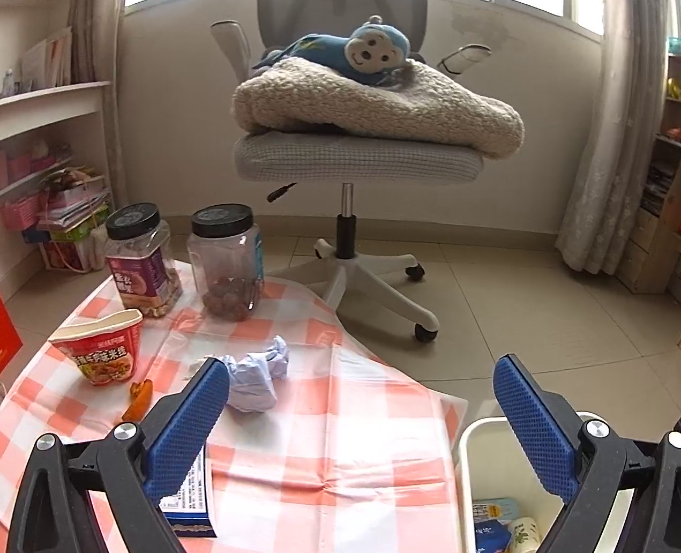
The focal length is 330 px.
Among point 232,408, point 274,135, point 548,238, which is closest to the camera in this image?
point 232,408

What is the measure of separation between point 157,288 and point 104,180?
1.087m

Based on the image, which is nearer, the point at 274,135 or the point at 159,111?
the point at 274,135

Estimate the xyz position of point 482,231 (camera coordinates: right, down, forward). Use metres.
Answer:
(0.619, -0.198, 1.344)

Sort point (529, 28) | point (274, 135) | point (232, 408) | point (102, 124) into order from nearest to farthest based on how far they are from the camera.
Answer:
1. point (232, 408)
2. point (274, 135)
3. point (529, 28)
4. point (102, 124)

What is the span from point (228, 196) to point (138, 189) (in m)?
0.456

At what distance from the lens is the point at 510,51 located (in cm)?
95.8

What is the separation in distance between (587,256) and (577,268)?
0.222 ft

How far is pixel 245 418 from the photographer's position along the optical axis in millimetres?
347

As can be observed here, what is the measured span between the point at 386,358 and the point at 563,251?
978 mm

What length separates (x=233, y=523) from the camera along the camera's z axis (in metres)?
0.235

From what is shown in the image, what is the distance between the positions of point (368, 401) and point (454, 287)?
0.808 m

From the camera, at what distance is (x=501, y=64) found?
99.3 centimetres

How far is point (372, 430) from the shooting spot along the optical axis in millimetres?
339

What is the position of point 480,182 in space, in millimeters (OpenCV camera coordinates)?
(582, -390, 1251)

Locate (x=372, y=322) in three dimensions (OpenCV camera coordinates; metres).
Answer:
(0.088, 0.130, 0.919)

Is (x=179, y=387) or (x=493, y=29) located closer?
(x=179, y=387)

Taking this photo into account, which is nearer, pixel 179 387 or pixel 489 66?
pixel 179 387

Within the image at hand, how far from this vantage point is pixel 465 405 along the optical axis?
46.7cm

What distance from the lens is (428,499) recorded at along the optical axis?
0.263m

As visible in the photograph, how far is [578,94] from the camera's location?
0.996 meters

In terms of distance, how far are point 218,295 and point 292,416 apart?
0.222 metres

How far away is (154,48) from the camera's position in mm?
959
